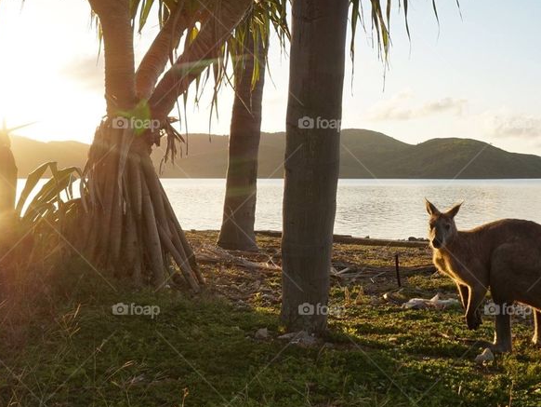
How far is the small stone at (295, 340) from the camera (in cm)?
607.8
